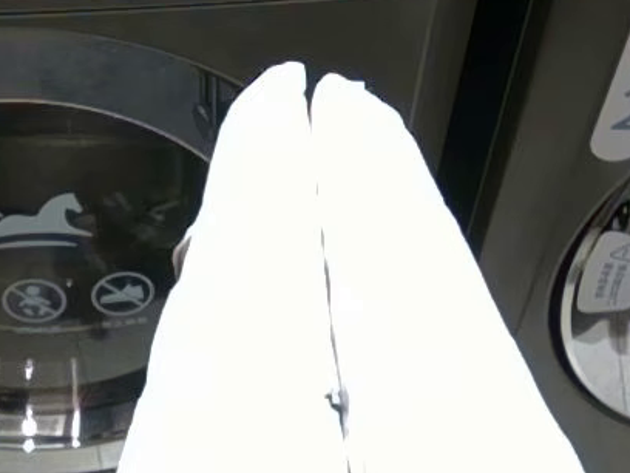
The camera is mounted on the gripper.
Find out if the spot at pixel (x=569, y=394) is farther than 220 centimeters from the camera
No

what depth is the spot at pixel (x=612, y=411) at
Use centimeters.
106.3

How far off is the spot at pixel (x=573, y=226) from whoever took this picture in centimeters?
86.3

In the actual world, the spot at pixel (x=127, y=0) is how far from the spot at pixel (x=22, y=292) in centimeters?
31.8

Can you tell how far the spot at pixel (x=553, y=79) is from the camera in centimeters?
75.9

Checking: how far is the spot at pixel (x=607, y=187) from the spot at pixel (x=573, y=226) in centimeters?
4.8

Looking at this photo, is the spot at pixel (x=607, y=187) farther from the camera than the spot at pixel (x=127, y=0)?
Yes

The spot at pixel (x=612, y=411) to the spot at pixel (x=569, y=394), how far in centimeters?
5.4

